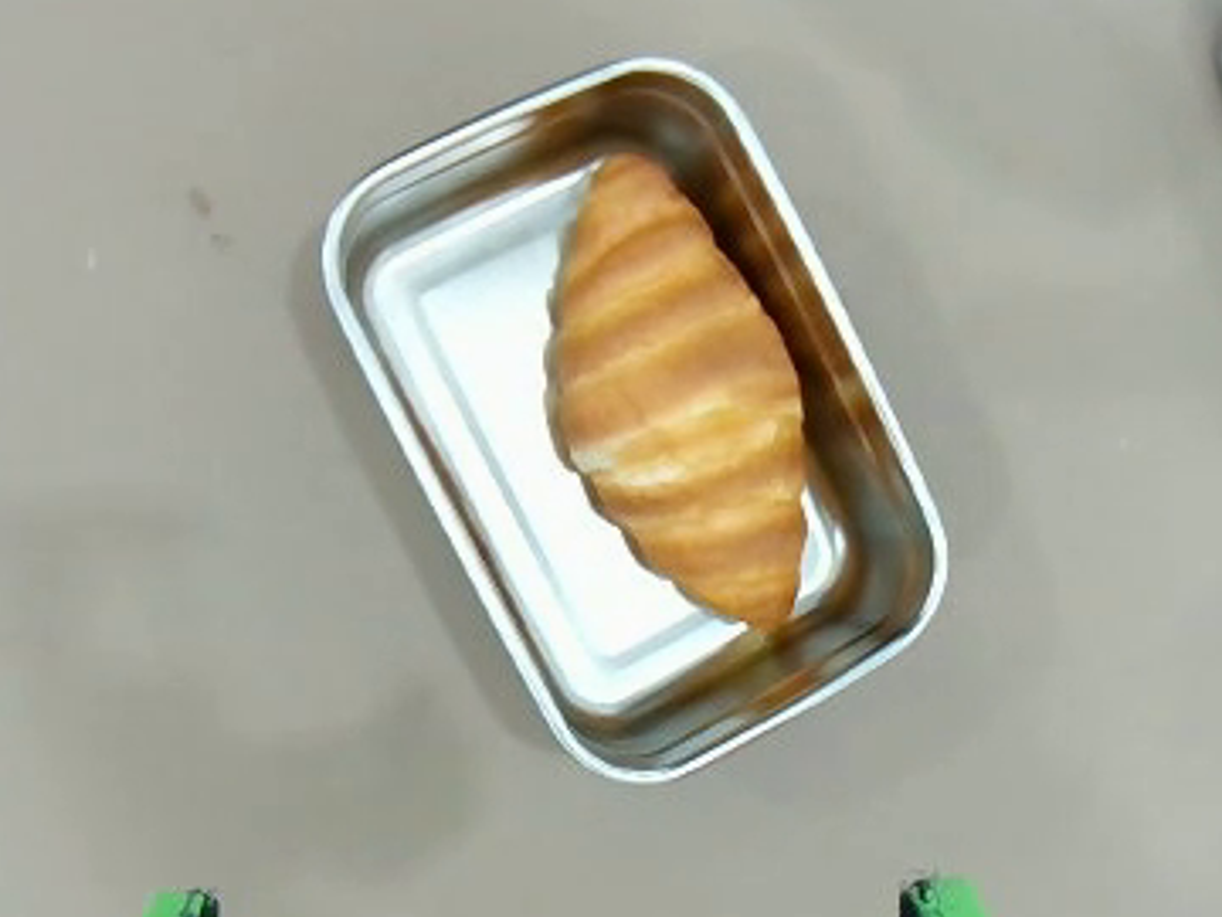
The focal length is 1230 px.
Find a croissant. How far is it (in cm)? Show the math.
Location: (677, 392)
Endpoints: (677, 188), (677, 585)
Size in the image = 585 - 188 = 397 px
Real size: about 11.7 cm
Depth = focal length * real size / size in the image = 1230 * 11.7 / 397 = 36.2 cm
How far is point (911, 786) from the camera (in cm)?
40.1
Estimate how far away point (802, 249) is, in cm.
32.6
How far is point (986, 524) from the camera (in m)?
0.400
